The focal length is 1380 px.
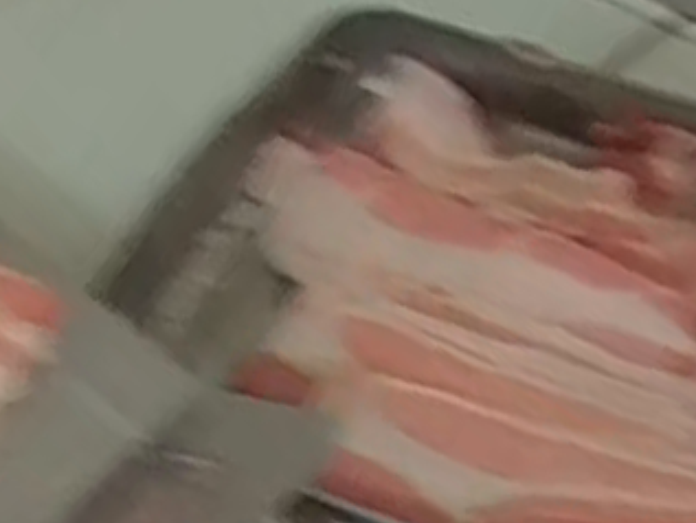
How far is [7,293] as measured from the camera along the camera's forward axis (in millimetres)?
458

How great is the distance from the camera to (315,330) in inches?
22.14

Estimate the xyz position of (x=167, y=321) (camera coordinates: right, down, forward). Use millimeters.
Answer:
(-77, 26, 599)

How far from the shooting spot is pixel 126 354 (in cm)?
45.6

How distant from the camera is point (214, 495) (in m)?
0.462

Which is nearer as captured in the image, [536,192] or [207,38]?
[536,192]

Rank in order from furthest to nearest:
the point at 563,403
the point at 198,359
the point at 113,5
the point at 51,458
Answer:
the point at 113,5
the point at 198,359
the point at 563,403
the point at 51,458

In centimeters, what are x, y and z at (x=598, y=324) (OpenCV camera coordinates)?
(10.1, 2.5, 54.9)

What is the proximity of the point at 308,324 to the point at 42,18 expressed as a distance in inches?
12.35

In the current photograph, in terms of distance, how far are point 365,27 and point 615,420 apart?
0.782ft

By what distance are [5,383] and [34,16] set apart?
1.285 ft

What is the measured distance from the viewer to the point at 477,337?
1.805 ft

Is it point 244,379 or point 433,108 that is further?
point 433,108

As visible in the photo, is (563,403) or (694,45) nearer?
(563,403)

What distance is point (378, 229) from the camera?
57.6 centimetres

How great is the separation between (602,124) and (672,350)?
127 mm

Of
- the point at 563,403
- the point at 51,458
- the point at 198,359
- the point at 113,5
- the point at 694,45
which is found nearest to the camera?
the point at 51,458

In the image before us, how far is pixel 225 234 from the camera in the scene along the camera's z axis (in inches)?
24.27

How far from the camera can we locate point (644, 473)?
1.664ft

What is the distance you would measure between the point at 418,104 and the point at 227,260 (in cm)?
11.5

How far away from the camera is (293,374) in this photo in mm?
553

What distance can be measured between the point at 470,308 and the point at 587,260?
0.174ft

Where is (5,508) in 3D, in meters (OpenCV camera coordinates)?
(-0.108, 0.078, 0.436)
